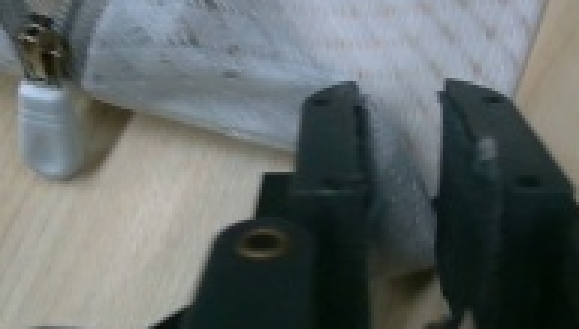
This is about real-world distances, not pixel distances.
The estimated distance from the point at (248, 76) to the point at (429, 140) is 2.8 centimeters.
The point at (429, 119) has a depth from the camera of 9.8 centimeters.
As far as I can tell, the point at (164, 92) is 9.7 centimeters from the camera.
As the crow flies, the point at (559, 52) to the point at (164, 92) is 6.9 centimeters.
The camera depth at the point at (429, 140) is 9.6 centimeters.
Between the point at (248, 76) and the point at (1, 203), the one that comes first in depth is the point at (248, 76).
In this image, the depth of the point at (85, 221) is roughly 11.7 centimeters.
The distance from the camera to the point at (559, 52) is 11.2 centimeters.
